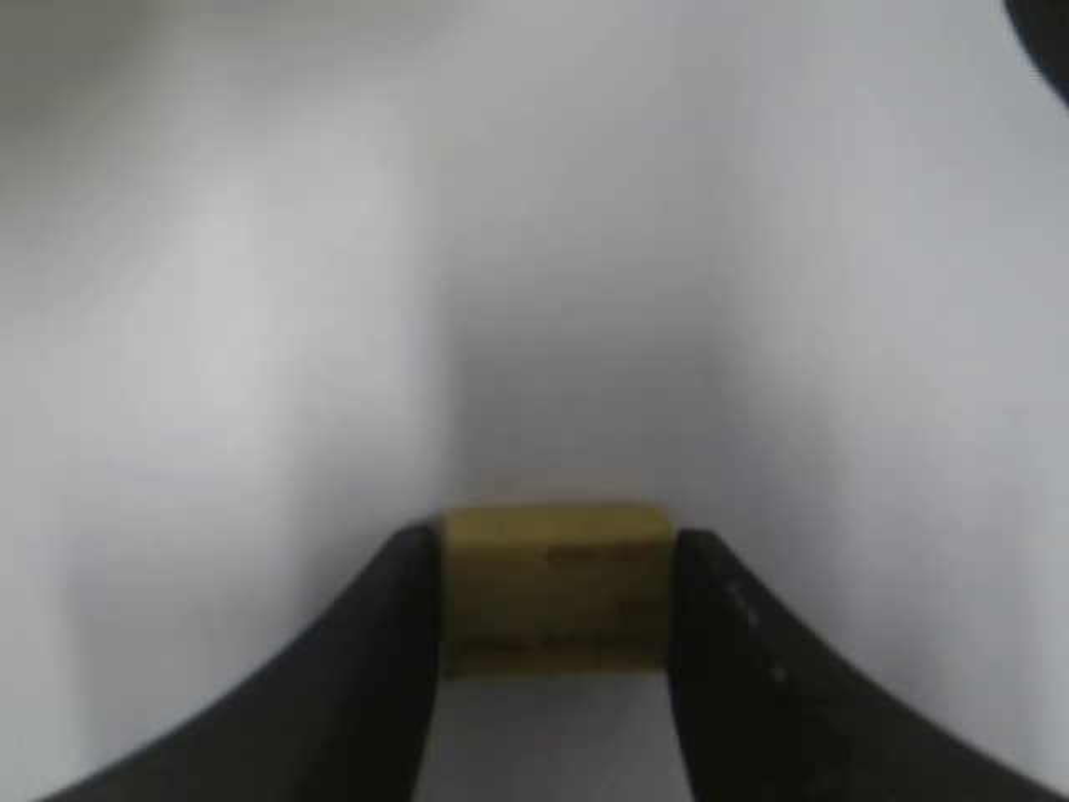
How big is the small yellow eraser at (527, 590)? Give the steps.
Physical size ~ 3.1 cm
Opposite edges: (445, 592), (671, 587)
Apparent size = sqrt((671 - 445)**2 + (592 - 587)**2) = 226 px
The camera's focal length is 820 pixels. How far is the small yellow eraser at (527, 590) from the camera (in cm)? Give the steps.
Distance from the camera = focal length * physical size / apparent size = 820 * 3.1 / 226 = 11.2 cm
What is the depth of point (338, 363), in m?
0.117
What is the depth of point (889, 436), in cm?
12.5
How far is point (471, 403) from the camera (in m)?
0.119
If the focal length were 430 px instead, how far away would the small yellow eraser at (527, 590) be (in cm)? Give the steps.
Distance from the camera = focal length * physical size / apparent size = 430 * 3.1 / 226 = 5.9 cm
